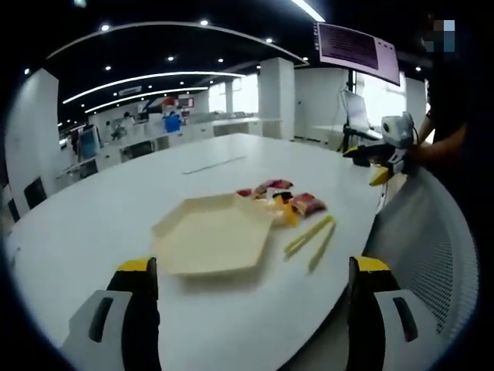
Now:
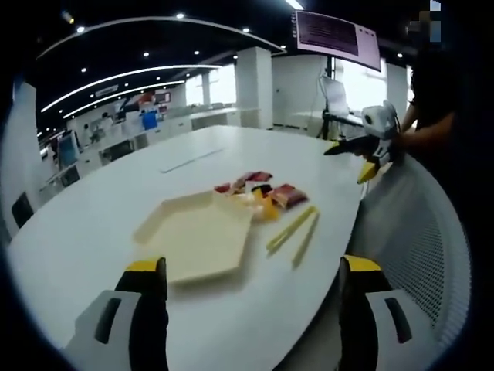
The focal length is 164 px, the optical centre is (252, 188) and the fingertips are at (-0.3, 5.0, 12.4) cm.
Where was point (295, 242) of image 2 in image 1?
[312, 248]
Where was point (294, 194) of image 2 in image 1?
[313, 203]
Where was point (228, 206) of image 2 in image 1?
[248, 209]
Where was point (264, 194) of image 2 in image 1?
[284, 200]
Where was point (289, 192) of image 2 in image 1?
[308, 200]
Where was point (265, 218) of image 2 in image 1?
[285, 223]
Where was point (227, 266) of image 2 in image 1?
[245, 264]
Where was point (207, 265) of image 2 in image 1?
[225, 262]
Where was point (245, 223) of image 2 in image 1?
[264, 227]
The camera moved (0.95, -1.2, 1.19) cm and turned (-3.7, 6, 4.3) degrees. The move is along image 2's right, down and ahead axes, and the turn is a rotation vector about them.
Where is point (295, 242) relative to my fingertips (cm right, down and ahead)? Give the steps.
Match in image 1: (312, 248)
Lens distortion: too large to triangulate
Estimated depth ≈ 25.7 cm
Right of the camera ≈ 7.2 cm
Down from the camera ≈ 9.0 cm
From the fingertips = (right, down, depth) − fingertips = (7.2, 9.0, 25.7) − (-0.3, 5.0, 12.4) = (7.5, 4.0, 13.3) cm
Would the fingertips close on that exact spot? no
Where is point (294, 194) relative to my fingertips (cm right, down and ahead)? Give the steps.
Match in image 1: (313, 203)
Lens distortion: small
Corrected for the turn = (313, 203) rotated by (3.7, -6, -4.3) degrees = (294, 188)
Disparity in y = 188 − 194 = -6 px, too small to triangulate
Estimated depth ≈ 34.4 cm
Right of the camera ≈ 9.0 cm
Down from the camera ≈ 1.2 cm
From the fingertips = (right, down, depth) − fingertips = (9.0, 1.2, 34.4) − (-0.3, 5.0, 12.4) = (9.3, -3.8, 22.0) cm
Would the fingertips close on that exact spot? no
